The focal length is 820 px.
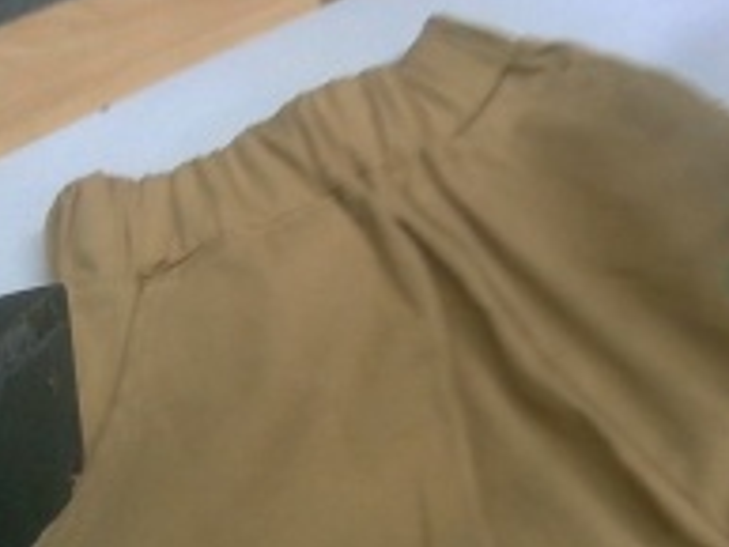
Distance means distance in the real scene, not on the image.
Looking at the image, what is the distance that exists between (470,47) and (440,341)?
131mm

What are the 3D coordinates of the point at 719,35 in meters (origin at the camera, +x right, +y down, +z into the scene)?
(0.152, -0.102, 0.352)

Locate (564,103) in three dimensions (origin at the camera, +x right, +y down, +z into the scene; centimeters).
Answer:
(7.2, -6.1, 29.4)

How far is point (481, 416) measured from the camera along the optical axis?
0.218 m

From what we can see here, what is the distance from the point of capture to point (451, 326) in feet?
0.759

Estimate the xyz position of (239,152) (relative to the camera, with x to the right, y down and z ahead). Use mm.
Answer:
(-38, -37, 255)

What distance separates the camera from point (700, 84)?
0.330 meters

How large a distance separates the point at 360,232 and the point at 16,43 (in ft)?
0.675

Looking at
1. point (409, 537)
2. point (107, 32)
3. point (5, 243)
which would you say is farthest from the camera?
point (107, 32)

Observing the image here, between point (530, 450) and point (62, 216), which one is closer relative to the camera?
point (530, 450)

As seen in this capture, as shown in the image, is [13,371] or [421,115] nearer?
[13,371]

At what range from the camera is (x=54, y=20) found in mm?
368

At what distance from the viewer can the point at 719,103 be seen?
0.986 feet

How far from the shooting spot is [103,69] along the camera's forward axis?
349 millimetres

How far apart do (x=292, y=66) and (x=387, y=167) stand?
89 mm

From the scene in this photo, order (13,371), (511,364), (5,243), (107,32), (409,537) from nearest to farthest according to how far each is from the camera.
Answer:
(13,371), (409,537), (511,364), (5,243), (107,32)

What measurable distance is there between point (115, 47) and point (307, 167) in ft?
0.507

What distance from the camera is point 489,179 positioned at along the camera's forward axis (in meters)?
0.274

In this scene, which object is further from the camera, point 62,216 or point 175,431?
point 62,216

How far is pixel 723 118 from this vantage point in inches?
11.59

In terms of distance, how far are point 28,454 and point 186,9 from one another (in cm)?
33.5

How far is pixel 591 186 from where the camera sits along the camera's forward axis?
0.267 metres

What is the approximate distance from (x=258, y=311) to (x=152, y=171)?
0.277ft
